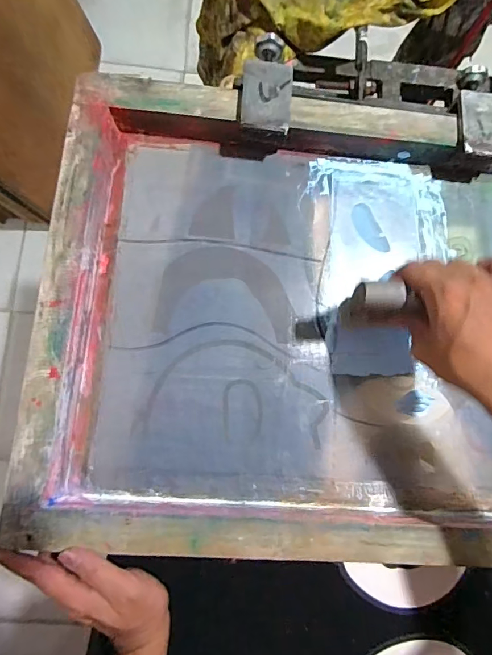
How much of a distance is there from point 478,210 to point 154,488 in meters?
0.478

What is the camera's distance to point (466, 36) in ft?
1.927

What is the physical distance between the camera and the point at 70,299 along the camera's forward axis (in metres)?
0.421

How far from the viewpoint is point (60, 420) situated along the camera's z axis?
40.9 centimetres

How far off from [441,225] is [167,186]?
32.2 cm

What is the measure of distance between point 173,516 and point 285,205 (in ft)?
1.128

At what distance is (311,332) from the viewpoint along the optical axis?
0.455 metres

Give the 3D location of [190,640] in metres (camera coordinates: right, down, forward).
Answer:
(-0.065, 0.383, 0.525)

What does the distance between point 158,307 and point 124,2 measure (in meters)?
1.325

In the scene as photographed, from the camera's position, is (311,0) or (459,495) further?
(311,0)

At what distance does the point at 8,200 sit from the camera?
1.095 m

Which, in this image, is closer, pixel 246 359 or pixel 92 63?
pixel 246 359

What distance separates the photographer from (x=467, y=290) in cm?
31.1

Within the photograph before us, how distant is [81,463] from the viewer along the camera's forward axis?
434 millimetres

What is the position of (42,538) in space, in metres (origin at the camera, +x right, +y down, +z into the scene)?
(-0.178, 0.187, 0.391)

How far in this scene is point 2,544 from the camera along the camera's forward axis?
0.381m

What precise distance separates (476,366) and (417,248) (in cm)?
21.4

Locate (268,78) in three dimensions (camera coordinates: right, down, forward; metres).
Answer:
(0.025, -0.265, 0.444)

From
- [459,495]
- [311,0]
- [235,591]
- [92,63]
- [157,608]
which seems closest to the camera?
[157,608]

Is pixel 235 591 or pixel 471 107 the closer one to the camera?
pixel 471 107

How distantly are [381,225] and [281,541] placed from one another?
0.351 m

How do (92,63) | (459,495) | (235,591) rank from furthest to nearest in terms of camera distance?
(92,63) → (235,591) → (459,495)

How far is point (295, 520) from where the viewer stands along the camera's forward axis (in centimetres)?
38.8
